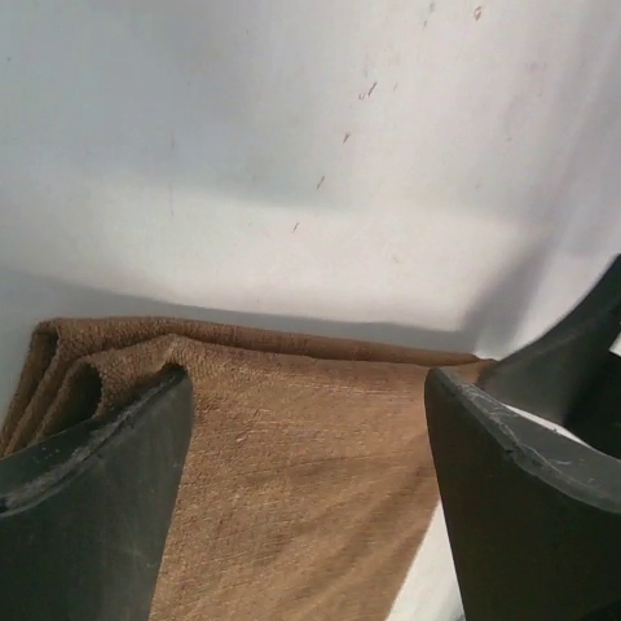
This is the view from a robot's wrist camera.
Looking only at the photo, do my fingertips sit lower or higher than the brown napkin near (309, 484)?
higher
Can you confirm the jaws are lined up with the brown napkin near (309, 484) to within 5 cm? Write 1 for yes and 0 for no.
0
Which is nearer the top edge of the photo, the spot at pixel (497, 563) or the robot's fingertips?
the robot's fingertips
